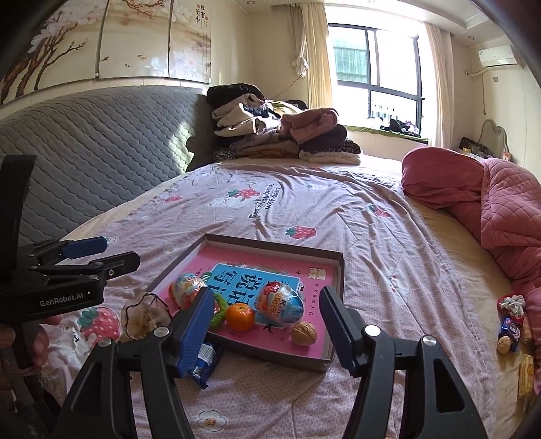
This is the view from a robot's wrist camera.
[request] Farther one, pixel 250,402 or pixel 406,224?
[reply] Pixel 406,224 is the more distant one.
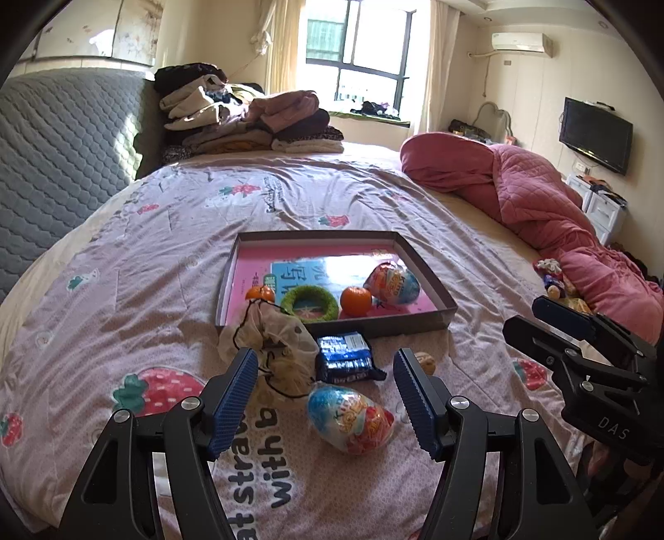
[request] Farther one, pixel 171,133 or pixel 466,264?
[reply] Pixel 171,133 is the more distant one.
